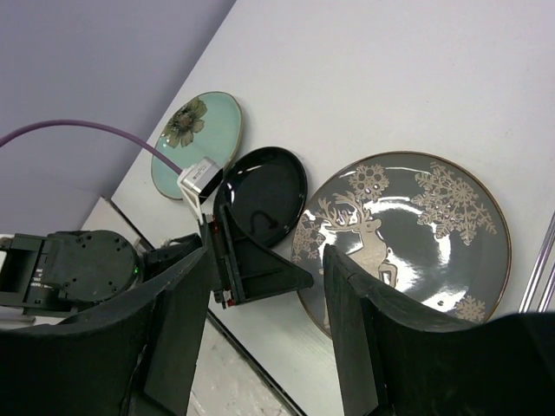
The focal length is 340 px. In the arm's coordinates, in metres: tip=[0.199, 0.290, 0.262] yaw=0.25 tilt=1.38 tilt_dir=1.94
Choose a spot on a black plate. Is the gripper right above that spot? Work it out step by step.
Black plate: at (264, 191)
Going straight down, the gripper lands at: (401, 324)
Error right in the picture ≈ -0.149 m
Error up in the picture ≈ 0.186 m
Picture right, in the arm's axes = (cos(yaw), sin(yaw)) = (cos(0.25), sin(0.25)) = (0.969, 0.247)
Picture up, in the arm's axes = (-sin(yaw), cos(yaw)) = (-0.247, 0.969)
Move = error right * picture right + error up * picture up = -0.149 * (0.969, 0.247) + 0.186 * (-0.247, 0.969) = (-0.190, 0.143) m
Goal = tip + move = (0.199, 0.290) + (-0.190, 0.143) = (0.009, 0.433) m
Distance to move = sqrt((-0.190)^2 + 0.143^2) = 0.238 m
Lined up (within 0.02 m)? 0.238 >= 0.02, so no
